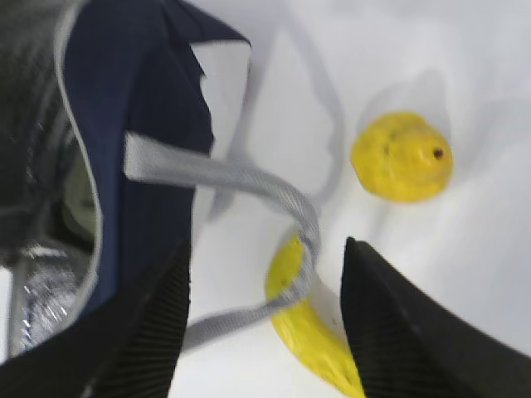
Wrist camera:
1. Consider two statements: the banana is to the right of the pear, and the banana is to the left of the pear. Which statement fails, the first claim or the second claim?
The first claim.
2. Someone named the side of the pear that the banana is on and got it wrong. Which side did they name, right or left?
Right.
